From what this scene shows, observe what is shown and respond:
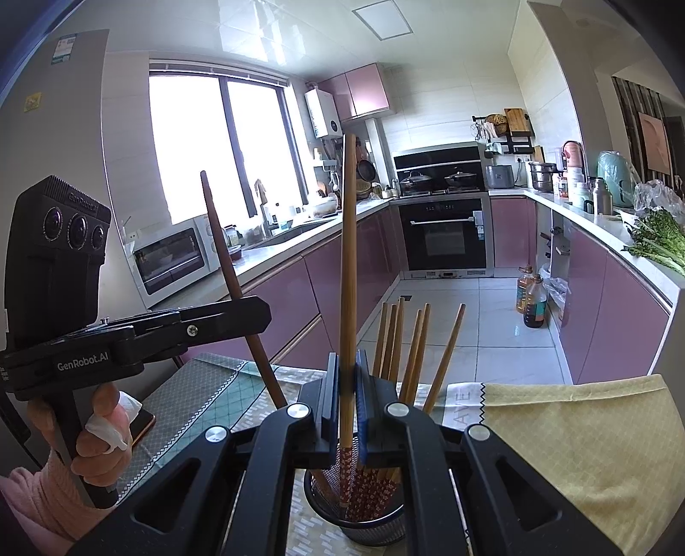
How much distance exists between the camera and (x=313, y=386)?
95 millimetres

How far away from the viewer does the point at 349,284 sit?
10.3cm

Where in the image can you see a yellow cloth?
(577,427)

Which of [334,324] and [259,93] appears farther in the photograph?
[259,93]

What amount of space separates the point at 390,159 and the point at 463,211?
3.411 feet

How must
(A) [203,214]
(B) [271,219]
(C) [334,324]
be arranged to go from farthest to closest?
(B) [271,219]
(C) [334,324]
(A) [203,214]

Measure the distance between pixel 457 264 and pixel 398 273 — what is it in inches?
22.77

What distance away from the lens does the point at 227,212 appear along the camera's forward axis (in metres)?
1.567

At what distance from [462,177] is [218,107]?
6.677 ft

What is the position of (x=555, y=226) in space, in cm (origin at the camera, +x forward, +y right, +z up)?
(112.3, 123.5, 41.0)

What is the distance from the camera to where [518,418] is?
23.5cm

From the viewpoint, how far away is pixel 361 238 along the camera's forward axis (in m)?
1.770

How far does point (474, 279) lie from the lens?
2.163 meters

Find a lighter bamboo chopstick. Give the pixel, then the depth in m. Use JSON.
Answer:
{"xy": [349, 256], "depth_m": 0.104}

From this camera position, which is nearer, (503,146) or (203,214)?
(203,214)

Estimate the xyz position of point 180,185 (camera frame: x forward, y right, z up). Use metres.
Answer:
(1.222, -0.956, 0.646)

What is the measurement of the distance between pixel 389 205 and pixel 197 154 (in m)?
1.641

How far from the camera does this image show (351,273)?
0.339 feet

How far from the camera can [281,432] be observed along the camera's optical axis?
0.067m
